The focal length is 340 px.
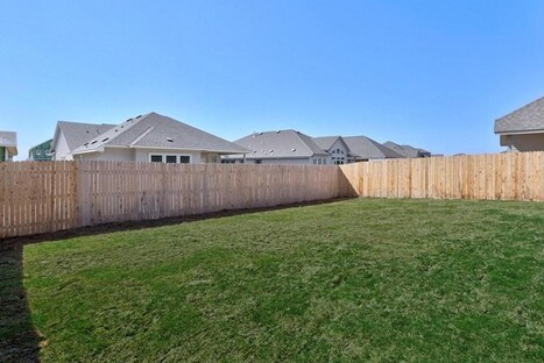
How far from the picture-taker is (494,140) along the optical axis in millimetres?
15397

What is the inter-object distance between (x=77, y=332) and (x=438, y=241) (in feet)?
16.6

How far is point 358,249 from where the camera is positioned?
211 inches

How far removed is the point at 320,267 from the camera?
4571mm

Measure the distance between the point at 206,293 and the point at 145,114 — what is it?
18.7 m

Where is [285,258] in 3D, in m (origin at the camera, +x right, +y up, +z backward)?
(0.22, -1.12, -5.03)

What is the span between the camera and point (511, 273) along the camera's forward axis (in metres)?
3.87

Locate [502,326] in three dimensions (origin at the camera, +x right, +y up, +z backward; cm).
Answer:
(197, -124, -282)

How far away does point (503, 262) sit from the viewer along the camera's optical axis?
4.28 metres

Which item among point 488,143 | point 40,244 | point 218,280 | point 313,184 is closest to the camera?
point 218,280

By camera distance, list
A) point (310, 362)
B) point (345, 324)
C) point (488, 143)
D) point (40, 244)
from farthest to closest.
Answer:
point (488, 143)
point (40, 244)
point (345, 324)
point (310, 362)

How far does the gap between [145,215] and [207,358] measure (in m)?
7.74

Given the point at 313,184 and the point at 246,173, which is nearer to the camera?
the point at 246,173

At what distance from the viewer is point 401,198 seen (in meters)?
13.7

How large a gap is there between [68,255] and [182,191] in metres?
4.83

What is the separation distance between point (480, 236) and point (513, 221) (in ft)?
6.41

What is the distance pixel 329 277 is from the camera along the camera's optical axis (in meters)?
4.18

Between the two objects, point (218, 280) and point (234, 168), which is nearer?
point (218, 280)

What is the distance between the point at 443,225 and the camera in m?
6.97

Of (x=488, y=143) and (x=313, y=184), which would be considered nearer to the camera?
(x=313, y=184)

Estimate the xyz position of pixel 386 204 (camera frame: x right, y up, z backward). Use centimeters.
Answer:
(399, -78, -1161)

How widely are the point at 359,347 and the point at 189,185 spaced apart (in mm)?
8785

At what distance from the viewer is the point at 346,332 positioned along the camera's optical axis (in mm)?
2948
